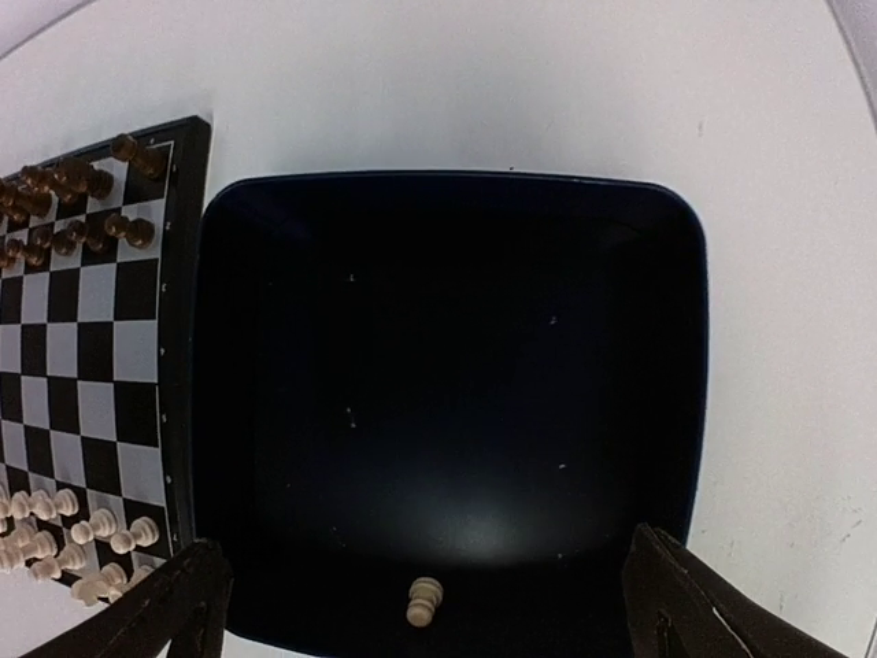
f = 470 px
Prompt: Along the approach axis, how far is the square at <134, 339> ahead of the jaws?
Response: About 12.8 centimeters.

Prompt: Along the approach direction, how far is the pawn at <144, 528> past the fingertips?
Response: About 7.4 centimeters.

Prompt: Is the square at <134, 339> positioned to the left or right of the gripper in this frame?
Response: Left.

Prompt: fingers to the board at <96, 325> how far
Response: About 22.5 centimeters.

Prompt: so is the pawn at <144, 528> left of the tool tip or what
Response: Yes.

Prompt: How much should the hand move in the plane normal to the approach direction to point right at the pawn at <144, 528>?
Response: Left: 14.6 centimeters / down: 9.2 centimeters.

